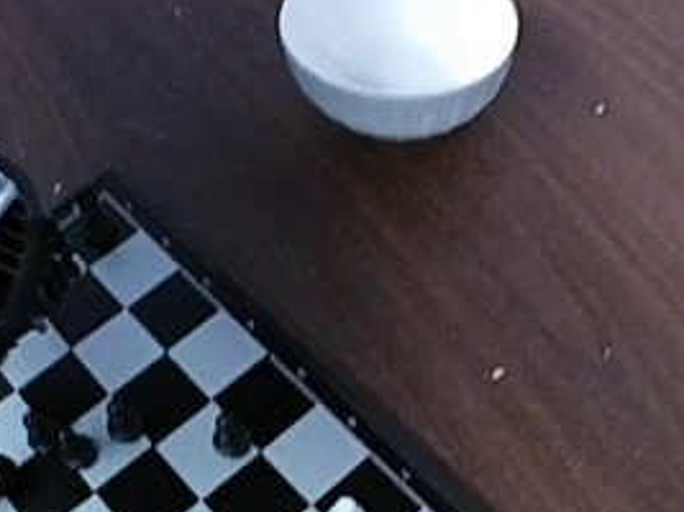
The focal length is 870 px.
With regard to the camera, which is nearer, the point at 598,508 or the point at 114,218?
the point at 598,508

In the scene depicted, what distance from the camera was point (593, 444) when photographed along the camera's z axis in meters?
0.364

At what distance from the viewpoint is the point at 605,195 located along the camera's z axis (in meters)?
0.441

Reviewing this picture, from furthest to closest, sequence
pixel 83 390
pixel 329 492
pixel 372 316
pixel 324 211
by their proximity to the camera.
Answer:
pixel 324 211
pixel 372 316
pixel 83 390
pixel 329 492

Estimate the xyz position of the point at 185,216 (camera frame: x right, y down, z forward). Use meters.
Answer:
(-0.080, -0.020, 0.441)

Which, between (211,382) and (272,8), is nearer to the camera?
(211,382)

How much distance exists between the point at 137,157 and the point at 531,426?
0.251m

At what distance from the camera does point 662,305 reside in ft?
1.320

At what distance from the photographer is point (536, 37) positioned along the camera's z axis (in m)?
0.511

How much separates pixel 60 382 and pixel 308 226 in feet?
0.474

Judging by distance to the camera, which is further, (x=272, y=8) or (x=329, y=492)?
(x=272, y=8)

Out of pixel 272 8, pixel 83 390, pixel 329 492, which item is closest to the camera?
pixel 329 492

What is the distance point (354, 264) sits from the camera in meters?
0.421

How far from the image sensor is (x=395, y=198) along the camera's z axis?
17.43 inches

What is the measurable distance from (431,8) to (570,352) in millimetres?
201

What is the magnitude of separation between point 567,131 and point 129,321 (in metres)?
0.254

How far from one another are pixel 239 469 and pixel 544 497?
0.421 ft

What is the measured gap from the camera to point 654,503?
0.348m

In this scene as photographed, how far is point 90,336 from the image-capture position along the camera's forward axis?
1.253 feet

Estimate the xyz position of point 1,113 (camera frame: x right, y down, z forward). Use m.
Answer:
(-0.203, -0.088, 0.491)

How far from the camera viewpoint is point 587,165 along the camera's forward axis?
452 mm

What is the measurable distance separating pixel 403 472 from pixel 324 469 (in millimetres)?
32

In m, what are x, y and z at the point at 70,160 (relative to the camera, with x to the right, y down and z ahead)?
(-0.150, -0.055, 0.467)
